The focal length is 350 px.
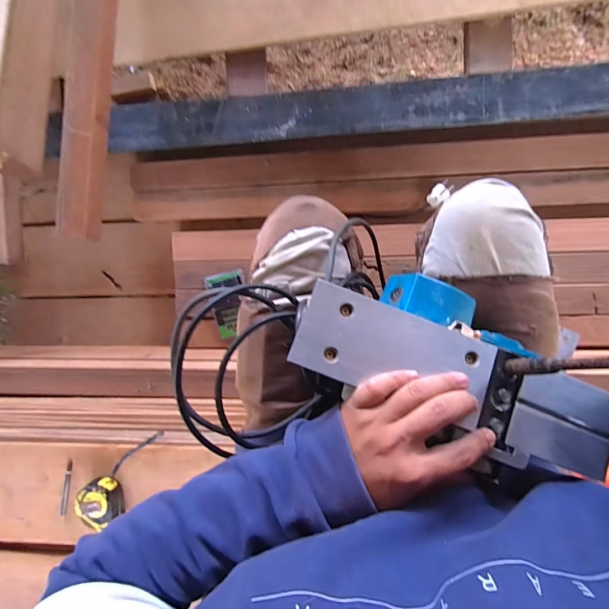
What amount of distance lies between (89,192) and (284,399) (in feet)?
2.023

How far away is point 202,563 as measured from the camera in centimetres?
28.1

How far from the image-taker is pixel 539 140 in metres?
0.754

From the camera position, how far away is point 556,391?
0.301 m

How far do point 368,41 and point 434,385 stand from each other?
1.834 meters

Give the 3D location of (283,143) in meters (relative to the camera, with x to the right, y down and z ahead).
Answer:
(-0.048, -0.367, 0.806)

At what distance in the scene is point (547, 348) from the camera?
36.8 centimetres

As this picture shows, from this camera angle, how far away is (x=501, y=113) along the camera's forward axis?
28.50 inches

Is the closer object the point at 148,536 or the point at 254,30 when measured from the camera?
the point at 148,536

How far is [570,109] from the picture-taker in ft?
2.361

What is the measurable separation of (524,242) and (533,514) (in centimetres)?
24.8

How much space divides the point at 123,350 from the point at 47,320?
0.198 metres

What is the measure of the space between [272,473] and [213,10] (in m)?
0.948

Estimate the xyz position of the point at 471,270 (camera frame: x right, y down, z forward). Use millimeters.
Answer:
(177, -37, 375)

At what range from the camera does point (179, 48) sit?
2.572 feet

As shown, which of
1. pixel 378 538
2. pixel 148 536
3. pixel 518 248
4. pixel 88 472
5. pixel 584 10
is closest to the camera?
pixel 378 538

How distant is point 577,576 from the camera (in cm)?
20.8

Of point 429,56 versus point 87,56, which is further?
point 429,56

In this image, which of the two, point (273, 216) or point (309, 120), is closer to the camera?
point (273, 216)

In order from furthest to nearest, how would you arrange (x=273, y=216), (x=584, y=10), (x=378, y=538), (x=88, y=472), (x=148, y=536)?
(x=584, y=10)
(x=88, y=472)
(x=273, y=216)
(x=148, y=536)
(x=378, y=538)

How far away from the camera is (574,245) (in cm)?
81.8

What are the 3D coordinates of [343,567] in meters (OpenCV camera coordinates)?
(0.025, 0.169, 0.226)

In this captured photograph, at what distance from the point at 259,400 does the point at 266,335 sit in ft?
0.258
